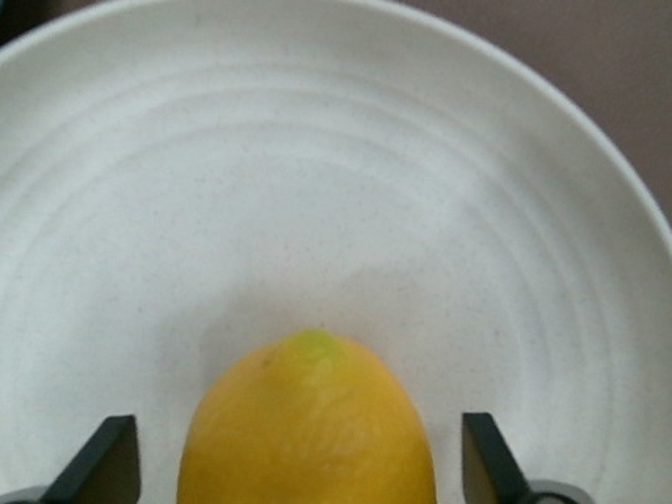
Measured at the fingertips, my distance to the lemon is 4 centimetres.
